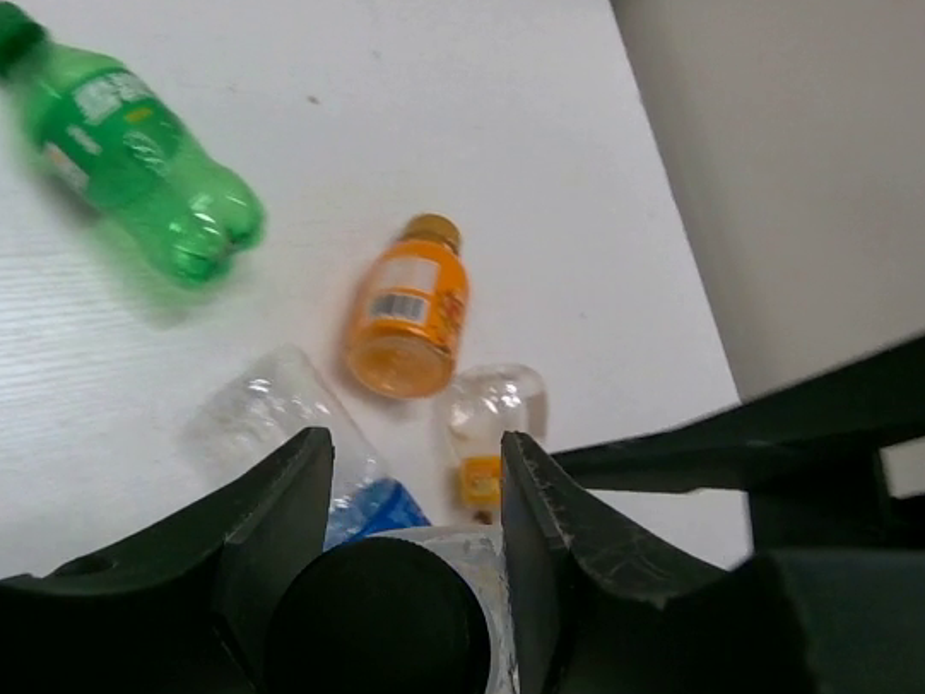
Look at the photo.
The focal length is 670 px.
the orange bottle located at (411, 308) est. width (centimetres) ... 6.0
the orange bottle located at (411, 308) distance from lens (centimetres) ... 36.6
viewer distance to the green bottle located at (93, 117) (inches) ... 11.8
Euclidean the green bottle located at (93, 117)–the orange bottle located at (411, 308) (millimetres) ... 175
